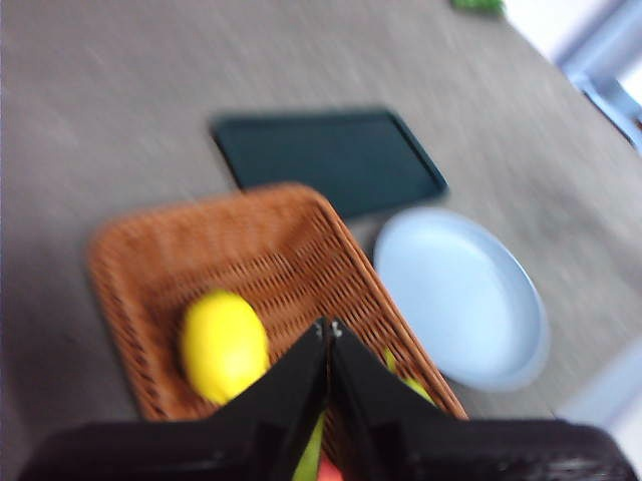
Must the end effector translate rightward to align with the basket at <251, 262>? (Y/N)

N

How far should I advance the hand so its fingertips are level with the basket at <251, 262>? A rough figure will do. Use a full sentence.

For the fingertips to be even with the basket at <251, 262>, the arm must advance 256 mm.

